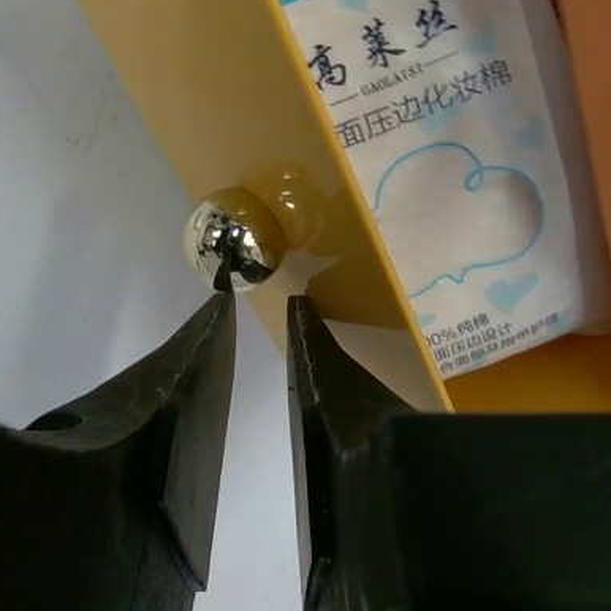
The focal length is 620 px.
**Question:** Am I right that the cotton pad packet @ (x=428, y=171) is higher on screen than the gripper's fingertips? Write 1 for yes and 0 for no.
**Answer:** 1

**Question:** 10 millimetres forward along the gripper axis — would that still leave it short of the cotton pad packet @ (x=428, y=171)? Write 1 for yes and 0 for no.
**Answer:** 1

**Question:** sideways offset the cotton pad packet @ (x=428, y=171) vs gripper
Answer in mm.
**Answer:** right: 41

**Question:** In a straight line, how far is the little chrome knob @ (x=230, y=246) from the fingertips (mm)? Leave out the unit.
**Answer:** 23

